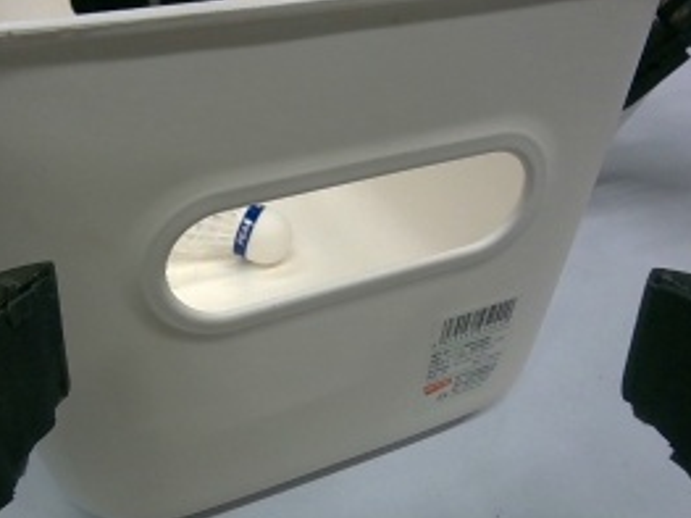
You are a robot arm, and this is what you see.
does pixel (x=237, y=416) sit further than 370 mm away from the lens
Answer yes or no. no
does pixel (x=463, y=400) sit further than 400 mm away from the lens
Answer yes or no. no
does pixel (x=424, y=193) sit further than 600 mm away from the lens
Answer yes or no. no
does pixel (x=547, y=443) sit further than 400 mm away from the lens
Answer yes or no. no
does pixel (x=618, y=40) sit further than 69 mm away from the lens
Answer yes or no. yes
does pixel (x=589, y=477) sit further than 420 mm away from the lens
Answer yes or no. no
